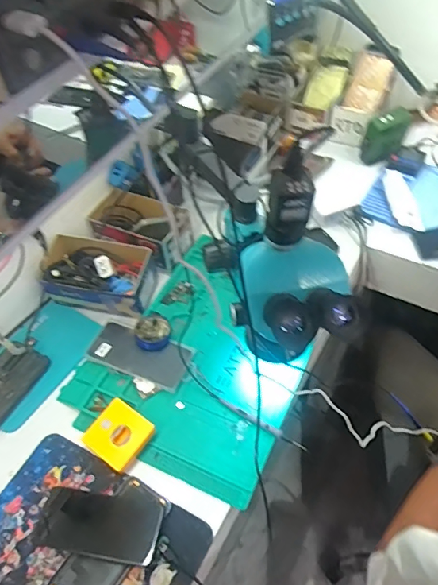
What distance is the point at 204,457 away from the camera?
2.255 feet

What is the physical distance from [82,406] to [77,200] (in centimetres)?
35.9

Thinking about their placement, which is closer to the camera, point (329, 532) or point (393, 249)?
point (393, 249)

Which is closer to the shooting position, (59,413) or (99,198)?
(59,413)

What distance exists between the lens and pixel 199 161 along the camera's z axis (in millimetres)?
760

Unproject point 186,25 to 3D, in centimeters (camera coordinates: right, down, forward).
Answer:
(-8.6, -69.9, 122.2)

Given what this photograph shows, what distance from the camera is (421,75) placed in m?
1.055

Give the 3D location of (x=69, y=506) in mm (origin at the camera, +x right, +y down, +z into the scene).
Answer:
(-352, 504, 1100)

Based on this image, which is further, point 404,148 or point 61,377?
point 404,148

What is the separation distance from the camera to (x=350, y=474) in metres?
1.266

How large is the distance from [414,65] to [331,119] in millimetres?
223

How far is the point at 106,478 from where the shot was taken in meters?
0.671

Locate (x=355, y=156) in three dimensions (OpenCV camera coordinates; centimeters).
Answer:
(31.6, -31.2, 107.8)

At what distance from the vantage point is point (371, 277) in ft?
3.108

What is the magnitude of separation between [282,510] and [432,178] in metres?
0.963

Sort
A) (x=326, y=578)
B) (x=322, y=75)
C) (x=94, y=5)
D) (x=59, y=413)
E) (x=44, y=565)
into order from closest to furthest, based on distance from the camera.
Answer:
(x=94, y=5) < (x=44, y=565) < (x=59, y=413) < (x=322, y=75) < (x=326, y=578)

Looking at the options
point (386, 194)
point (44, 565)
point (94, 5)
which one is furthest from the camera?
point (386, 194)

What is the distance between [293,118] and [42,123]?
0.565 meters

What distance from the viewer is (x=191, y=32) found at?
123.9 centimetres

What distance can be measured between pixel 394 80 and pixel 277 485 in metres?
1.136

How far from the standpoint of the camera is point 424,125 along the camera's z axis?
1.092m

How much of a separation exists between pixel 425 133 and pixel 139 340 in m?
0.830

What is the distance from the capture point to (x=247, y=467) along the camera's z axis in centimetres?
66.6
